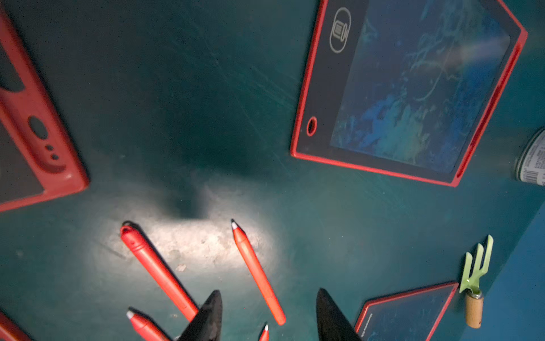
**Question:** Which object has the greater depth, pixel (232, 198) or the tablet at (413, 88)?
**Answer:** The tablet at (413, 88) is farther.

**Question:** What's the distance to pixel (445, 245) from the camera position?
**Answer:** About 25.8 centimetres.

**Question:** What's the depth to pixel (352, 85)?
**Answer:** 12.8 centimetres from the camera.

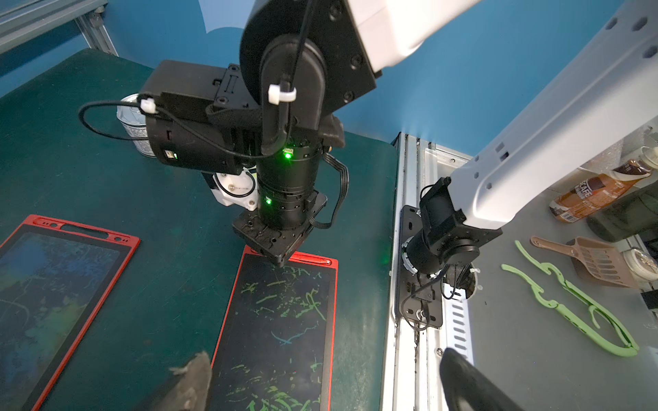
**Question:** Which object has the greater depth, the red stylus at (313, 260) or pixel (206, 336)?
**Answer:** The red stylus at (313, 260) is farther.

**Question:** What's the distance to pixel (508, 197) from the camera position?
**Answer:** About 22.1 centimetres.

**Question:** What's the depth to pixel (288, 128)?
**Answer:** 14.4 centimetres from the camera.

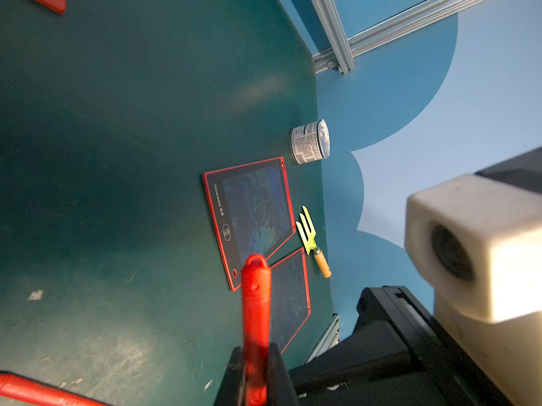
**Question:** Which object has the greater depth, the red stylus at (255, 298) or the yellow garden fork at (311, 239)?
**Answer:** The yellow garden fork is farther.

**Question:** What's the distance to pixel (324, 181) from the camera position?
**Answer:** About 68.1 centimetres.

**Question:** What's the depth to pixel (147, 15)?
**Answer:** 21.2 centimetres from the camera.

